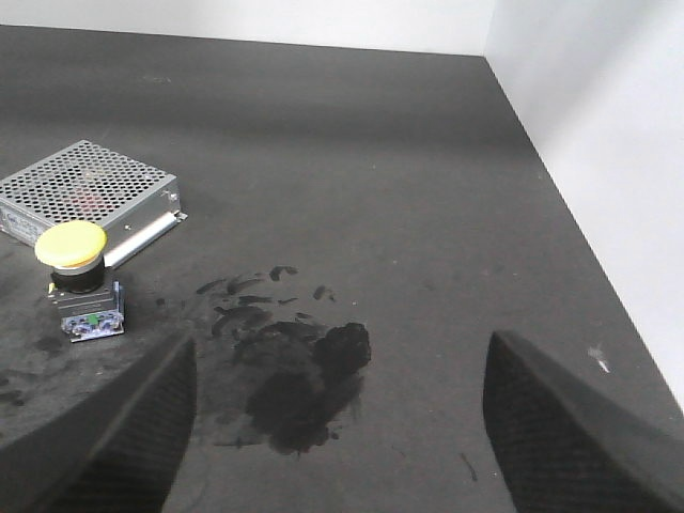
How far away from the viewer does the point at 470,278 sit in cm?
42.8

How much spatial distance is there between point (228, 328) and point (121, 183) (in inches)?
6.31

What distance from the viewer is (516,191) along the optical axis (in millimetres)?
530

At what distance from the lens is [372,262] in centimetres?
43.5

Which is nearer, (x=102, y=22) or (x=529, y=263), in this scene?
(x=529, y=263)

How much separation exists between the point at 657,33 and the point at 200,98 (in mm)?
479

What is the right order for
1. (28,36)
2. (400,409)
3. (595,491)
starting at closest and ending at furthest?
1. (595,491)
2. (400,409)
3. (28,36)

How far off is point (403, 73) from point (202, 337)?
52.4 cm

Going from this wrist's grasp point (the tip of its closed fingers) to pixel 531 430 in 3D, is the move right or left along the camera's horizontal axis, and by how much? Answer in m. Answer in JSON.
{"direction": "right", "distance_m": 0.034}

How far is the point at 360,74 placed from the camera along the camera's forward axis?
0.739 m

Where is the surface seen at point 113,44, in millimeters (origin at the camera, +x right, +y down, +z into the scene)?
(-326, -278, 761)

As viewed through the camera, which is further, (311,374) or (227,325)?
(227,325)

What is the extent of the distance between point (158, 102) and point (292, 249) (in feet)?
1.022

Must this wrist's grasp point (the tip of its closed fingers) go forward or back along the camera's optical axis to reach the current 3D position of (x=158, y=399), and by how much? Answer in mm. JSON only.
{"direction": "back", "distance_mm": 24}

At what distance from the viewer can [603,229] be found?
45.1 cm

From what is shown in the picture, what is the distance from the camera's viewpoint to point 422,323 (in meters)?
0.387

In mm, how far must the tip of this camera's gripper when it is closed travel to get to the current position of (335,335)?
256

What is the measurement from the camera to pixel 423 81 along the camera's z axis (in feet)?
2.408

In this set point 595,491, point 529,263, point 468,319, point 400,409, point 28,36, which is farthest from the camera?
point 28,36

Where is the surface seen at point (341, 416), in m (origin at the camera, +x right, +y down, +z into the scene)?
(-0.001, 0.108, 0.325)

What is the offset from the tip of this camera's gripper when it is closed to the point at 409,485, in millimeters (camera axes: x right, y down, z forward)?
(37, 106, 174)

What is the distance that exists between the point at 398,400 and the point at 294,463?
7.6 cm

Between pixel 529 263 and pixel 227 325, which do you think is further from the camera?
pixel 529 263

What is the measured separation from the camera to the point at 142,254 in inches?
16.74

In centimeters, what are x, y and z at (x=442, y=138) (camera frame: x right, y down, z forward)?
(11.6, -11.6, 61.2)

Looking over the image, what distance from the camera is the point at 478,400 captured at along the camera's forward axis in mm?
340

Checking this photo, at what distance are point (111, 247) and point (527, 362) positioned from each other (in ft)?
1.214
